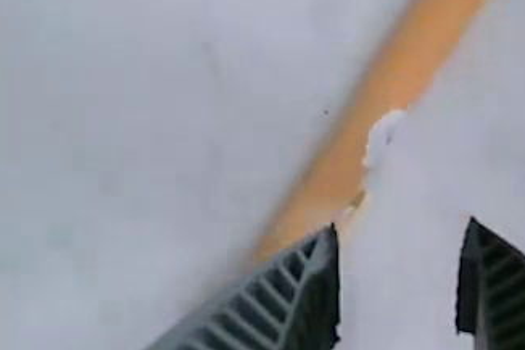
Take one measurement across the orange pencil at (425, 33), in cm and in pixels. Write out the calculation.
Real size ≈ 1.2 cm
Opposite edges: (402, 19), (451, 50)
Apparent size = sqrt((451 - 402)^2 + (50 - 19)^2) = 58 px
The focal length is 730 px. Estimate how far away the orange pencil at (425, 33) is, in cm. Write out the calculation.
Distance = focal length * real size / apparent size = 730 * 1.2 / 58 = 15.1 cm
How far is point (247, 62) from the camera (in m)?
0.15
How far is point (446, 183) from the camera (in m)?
0.15
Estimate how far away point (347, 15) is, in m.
0.15
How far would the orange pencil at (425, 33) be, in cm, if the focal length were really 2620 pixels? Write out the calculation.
Distance = focal length * real size / apparent size = 2620 * 1.2 / 58 = 54.2 cm
